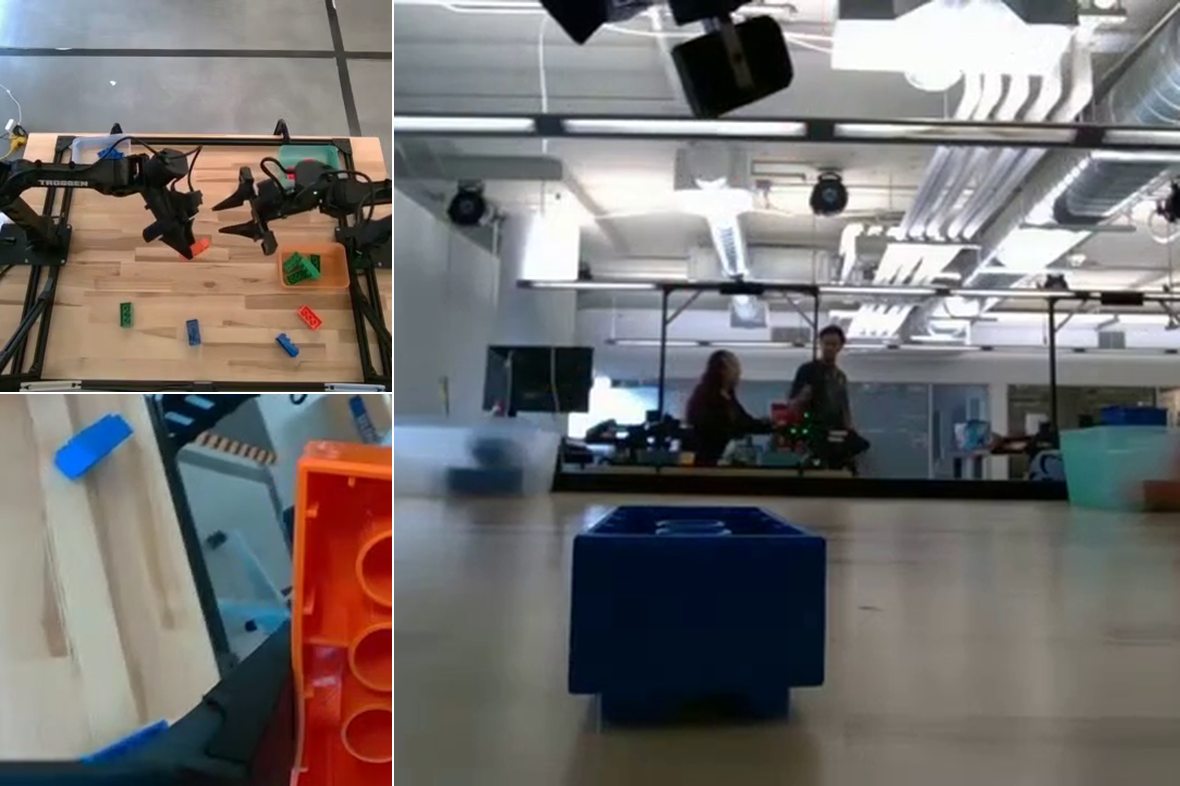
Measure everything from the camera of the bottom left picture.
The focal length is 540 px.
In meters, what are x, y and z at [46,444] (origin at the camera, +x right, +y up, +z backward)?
(-0.115, 0.117, -0.462)

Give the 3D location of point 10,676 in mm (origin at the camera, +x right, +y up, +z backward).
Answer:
(-111, -53, -371)

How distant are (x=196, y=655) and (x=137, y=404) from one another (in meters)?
0.263

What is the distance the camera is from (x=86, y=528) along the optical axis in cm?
45.6

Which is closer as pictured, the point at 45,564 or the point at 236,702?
the point at 236,702

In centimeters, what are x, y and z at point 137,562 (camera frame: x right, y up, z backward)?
(-4.6, 2.3, -47.8)

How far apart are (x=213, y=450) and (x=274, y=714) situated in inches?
90.18

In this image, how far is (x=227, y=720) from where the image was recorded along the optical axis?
0.070m

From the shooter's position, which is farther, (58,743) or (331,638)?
(58,743)

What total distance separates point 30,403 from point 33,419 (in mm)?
16

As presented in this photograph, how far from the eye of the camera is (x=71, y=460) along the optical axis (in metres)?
0.456

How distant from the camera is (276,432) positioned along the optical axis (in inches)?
108.32

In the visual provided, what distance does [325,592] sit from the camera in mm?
85

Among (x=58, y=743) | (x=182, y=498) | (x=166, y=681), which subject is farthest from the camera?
(x=182, y=498)

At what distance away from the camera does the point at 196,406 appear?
76.8 cm

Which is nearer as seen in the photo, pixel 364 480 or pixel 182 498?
pixel 364 480

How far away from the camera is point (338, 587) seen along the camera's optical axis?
84mm

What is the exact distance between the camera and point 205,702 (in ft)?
0.250

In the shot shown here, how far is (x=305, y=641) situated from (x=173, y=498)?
1.544 feet

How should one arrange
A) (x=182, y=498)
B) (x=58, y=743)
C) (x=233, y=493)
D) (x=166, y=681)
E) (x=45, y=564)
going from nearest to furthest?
1. (x=58, y=743)
2. (x=45, y=564)
3. (x=166, y=681)
4. (x=182, y=498)
5. (x=233, y=493)

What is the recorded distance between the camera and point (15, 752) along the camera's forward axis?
14.01 inches

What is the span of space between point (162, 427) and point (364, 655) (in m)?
0.525
